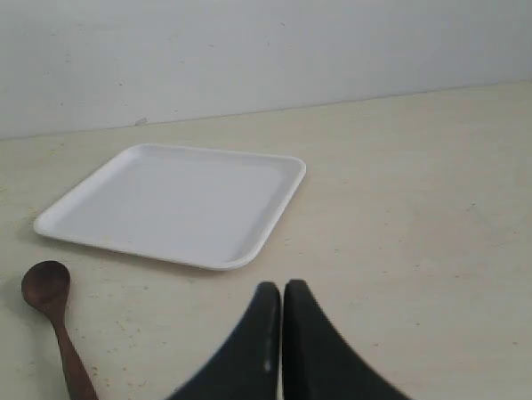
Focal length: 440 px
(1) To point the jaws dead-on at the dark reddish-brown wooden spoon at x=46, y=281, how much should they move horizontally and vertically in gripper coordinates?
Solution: Left: 20.9 centimeters, then down: 13.9 centimeters
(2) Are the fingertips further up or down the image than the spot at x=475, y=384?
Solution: Up
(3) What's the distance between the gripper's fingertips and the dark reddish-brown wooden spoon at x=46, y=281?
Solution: Approx. 35.2 centimeters
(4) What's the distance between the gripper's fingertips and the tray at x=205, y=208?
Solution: Approx. 36.5 centimeters
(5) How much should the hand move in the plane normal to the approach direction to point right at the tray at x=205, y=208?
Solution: Left: 8.0 centimeters, then down: 10.8 centimeters
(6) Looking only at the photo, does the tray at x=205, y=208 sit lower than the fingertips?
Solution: No
